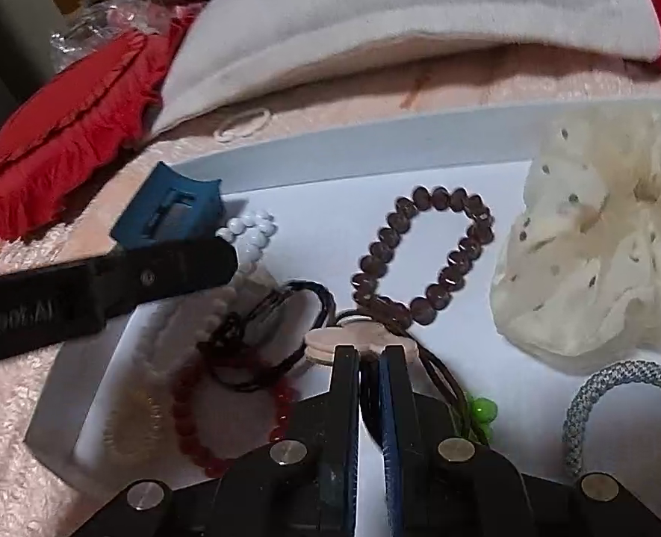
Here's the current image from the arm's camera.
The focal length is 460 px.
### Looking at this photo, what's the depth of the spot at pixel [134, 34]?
About 43.3 centimeters from the camera.

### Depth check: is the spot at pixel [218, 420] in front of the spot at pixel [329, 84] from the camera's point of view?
Yes

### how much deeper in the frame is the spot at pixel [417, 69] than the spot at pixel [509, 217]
Estimated 12.1 centimeters.

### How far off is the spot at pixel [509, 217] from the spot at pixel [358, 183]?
~9.3 centimeters

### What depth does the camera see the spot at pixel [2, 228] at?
Roughly 44.3 centimeters.

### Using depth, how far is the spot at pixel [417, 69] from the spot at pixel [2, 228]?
Looks like 48.3 centimeters.

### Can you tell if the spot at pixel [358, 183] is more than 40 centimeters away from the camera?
No

